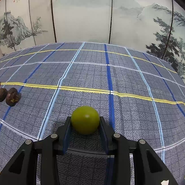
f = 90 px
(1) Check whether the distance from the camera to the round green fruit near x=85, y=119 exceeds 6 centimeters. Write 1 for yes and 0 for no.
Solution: 1
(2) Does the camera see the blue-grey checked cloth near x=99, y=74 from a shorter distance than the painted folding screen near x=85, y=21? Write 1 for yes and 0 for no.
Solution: 1
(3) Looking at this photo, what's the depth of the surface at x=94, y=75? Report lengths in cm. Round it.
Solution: Approximately 20 centimeters
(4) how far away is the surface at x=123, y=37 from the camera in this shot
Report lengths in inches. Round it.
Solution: Approximately 23 inches
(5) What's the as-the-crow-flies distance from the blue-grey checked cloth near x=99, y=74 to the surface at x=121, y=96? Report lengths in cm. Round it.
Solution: Approximately 8 centimeters
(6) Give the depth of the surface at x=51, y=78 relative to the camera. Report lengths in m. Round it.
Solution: Approximately 0.19 meters
